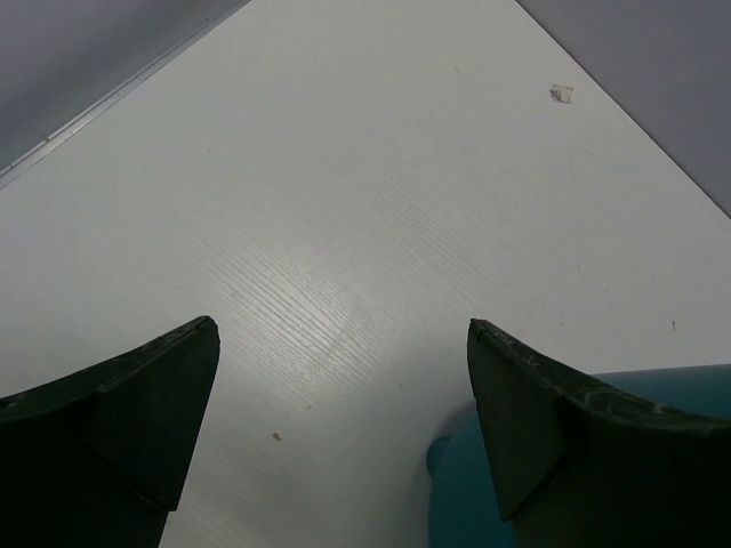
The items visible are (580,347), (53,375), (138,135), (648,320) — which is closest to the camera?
(53,375)

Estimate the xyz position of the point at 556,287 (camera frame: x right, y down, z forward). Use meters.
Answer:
(0.187, 0.008, 0.417)

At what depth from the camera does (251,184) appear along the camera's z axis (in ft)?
1.143

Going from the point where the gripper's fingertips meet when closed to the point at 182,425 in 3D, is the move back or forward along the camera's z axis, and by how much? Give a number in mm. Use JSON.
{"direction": "back", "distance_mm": 30}

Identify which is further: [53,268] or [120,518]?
[53,268]

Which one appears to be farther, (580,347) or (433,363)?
(580,347)

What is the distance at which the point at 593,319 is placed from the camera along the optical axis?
0.423 m

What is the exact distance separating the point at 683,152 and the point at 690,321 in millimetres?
187

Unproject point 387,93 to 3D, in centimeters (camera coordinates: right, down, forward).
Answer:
(2.8, -16.8, 40.4)

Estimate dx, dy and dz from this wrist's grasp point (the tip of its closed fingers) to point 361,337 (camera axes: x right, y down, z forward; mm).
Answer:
(9, 29, 200)

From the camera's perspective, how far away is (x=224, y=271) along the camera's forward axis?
32.8cm

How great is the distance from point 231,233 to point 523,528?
28.5 cm

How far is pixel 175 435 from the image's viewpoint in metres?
0.115

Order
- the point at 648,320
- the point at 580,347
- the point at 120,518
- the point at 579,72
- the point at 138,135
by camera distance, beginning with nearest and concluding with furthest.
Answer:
the point at 120,518 < the point at 138,135 < the point at 580,347 < the point at 648,320 < the point at 579,72

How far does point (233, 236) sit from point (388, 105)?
0.609 feet

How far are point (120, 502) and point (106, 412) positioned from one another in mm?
20

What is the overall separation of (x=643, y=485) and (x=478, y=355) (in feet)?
0.257

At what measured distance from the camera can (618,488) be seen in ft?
0.203

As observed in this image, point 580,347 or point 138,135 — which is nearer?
point 138,135

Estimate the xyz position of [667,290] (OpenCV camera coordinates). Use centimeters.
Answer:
(32.2, 1.3, 46.0)

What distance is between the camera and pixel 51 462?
70mm

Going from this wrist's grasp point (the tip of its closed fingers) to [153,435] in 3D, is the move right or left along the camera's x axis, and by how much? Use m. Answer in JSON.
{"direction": "left", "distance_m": 0.042}

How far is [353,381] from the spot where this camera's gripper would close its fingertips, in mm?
201

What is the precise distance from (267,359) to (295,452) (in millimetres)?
69

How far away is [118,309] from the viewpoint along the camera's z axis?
30.2 cm

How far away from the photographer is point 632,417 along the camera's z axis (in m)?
0.067

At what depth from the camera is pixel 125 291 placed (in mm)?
306
